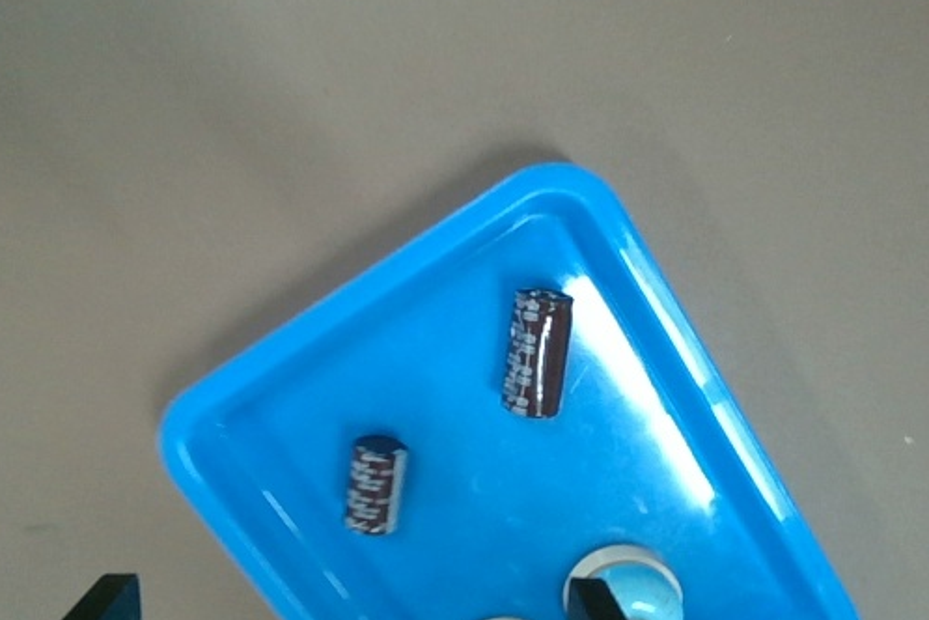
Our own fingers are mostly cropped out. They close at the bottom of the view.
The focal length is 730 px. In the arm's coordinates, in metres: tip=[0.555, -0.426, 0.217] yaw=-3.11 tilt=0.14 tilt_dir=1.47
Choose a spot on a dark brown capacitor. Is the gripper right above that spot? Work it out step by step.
Dark brown capacitor: pixel (540, 324)
Going straight down, the gripper lands at: (387, 361)
Offset right in the image ≈ 0.075 m
Offset up in the image ≈ 0.025 m
Image right, in the arm's axes = (cos(yaw), sin(yaw)) = (cos(-3.11), sin(-3.11)) = (-1.000, -0.032)
Image up, in the arm's axes = (-sin(yaw), cos(yaw)) = (0.032, -1.000)
Move = offset right * image right + offset up * image up = 0.075 * (-1.000, -0.032) + 0.025 * (0.032, -1.000) = (-0.074, -0.027) m
Target = tip + move = (0.555, -0.426) + (-0.074, -0.027) = (0.481, -0.453) m
Distance to move = sqrt((-0.074)^2 + (-0.027)^2) = 0.079 m
Lined up (within 0.02 m)? 0.079 >= 0.02, so no
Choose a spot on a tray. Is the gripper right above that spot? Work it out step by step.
Tray: pixel (648, 460)
Going straight down, the gripper lands at: (387, 361)
Offset right in the image ≈ 0.141 m
Offset up in the image ≈ -0.058 m
Image right, in the arm's axes = (cos(yaw), sin(yaw)) = (cos(-3.11), sin(-3.11)) = (-1.000, -0.032)
Image up, in the arm's axes = (-sin(yaw), cos(yaw)) = (0.032, -1.000)
Move = offset right * image right + offset up * image up = 0.141 * (-1.000, -0.032) + (-0.058) * (0.032, -1.000) = (-0.143, 0.053) m
Target = tip + move = (0.555, -0.426) + (-0.143, 0.053) = (0.412, -0.373) m
Distance to move = sqrt((-0.143)^2 + 0.053^2) = 0.153 m
Lined up (within 0.02 m)? 0.153 >= 0.02, so no
